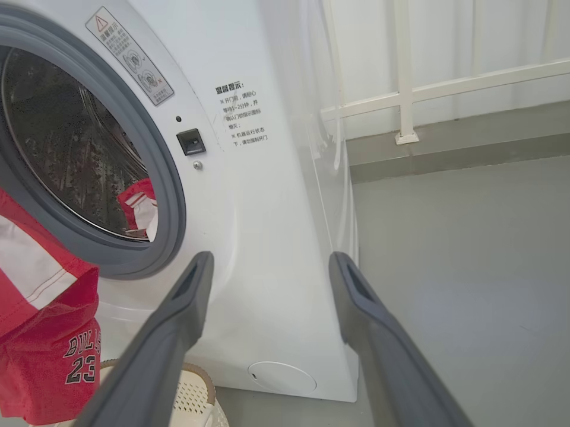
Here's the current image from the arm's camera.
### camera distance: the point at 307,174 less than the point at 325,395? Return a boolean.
true

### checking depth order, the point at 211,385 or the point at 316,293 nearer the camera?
the point at 316,293

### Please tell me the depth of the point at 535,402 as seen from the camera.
0.401 metres

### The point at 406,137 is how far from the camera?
0.936 metres

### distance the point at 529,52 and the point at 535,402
0.831 metres

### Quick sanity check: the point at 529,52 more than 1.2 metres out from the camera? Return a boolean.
false

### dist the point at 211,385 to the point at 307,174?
0.335 metres

